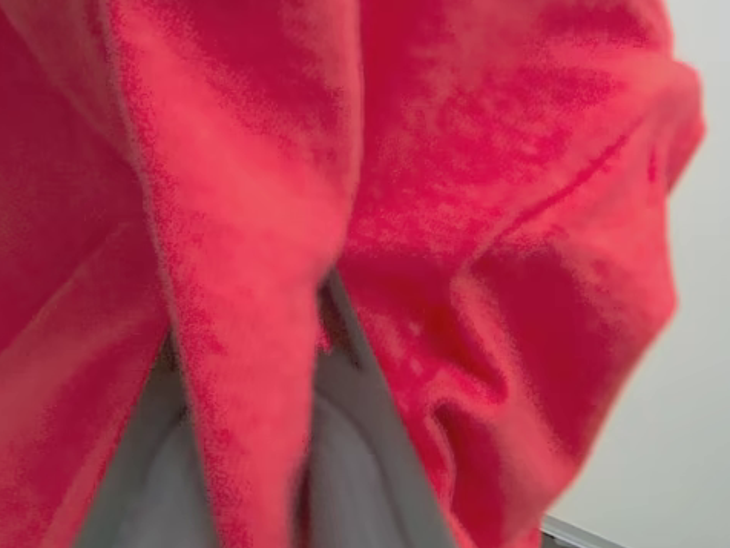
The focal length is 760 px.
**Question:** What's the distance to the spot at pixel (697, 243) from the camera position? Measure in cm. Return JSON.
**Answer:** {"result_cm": 53.6}

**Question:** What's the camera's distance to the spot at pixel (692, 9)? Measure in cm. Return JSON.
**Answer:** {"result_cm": 47.2}

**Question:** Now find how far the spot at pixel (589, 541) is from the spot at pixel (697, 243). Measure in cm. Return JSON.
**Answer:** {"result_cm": 29.1}

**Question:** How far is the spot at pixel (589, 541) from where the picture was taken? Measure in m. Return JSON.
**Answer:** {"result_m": 0.684}

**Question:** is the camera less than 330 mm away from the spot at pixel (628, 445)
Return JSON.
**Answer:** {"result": false}

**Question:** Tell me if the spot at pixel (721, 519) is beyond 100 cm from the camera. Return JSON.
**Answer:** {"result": false}

